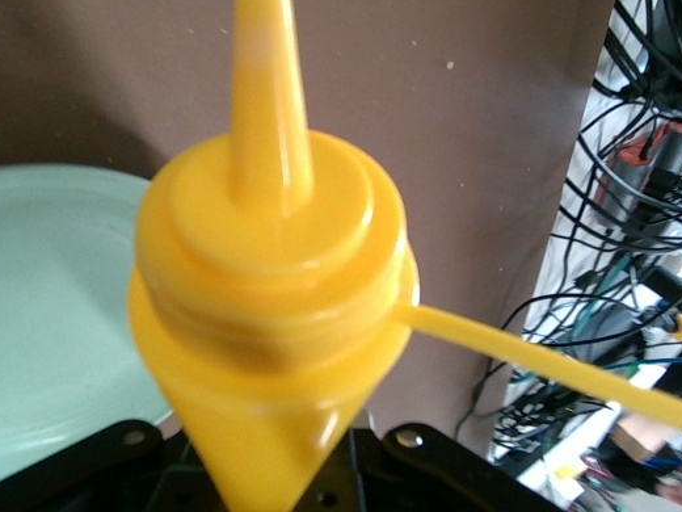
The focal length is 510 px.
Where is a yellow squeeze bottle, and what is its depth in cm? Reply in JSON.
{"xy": [274, 269], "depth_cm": 13.4}
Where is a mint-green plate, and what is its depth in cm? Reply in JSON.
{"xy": [21, 364], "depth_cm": 25.4}
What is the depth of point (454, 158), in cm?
36.7
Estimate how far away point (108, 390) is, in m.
0.293
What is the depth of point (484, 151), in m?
0.382
